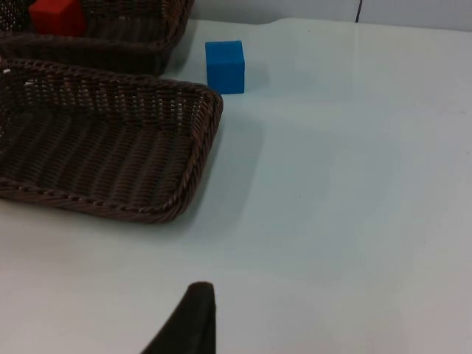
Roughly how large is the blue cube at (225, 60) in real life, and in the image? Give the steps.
Real size: about 6.6 cm
Opposite edges: (224, 41), (227, 94)
Size in pixels = sqrt((227 - 224)^2 + (94 - 41)^2) = 53 px
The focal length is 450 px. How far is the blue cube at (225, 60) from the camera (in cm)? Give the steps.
Distance = focal length * real size / size in pixels = 450 * 6.6 / 53 = 56.0 cm
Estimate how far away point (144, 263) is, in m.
0.437
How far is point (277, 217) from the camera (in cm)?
47.3
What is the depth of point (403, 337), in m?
0.390
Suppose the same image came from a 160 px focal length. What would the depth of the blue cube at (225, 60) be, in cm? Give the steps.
Distance = focal length * real size / size in pixels = 160 * 6.6 / 53 = 19.9 cm
